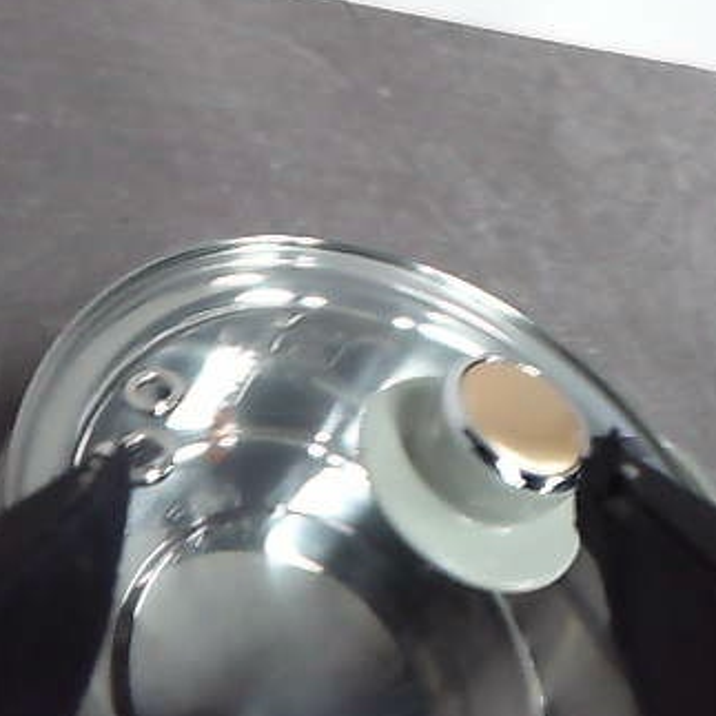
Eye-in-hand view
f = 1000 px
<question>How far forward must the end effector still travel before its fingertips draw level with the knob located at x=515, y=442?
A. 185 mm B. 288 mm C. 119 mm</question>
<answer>C.</answer>
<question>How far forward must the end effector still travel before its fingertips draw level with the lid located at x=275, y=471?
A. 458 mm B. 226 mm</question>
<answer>B.</answer>
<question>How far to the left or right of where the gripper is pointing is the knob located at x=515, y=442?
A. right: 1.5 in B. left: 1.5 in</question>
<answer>A.</answer>
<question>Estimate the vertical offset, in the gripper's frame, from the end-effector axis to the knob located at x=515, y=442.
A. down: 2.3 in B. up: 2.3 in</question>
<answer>A.</answer>
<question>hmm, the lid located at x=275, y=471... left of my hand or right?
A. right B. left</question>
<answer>B.</answer>
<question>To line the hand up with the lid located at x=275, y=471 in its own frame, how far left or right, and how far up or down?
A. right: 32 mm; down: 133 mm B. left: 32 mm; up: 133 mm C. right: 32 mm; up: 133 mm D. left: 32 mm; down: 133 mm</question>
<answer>D.</answer>
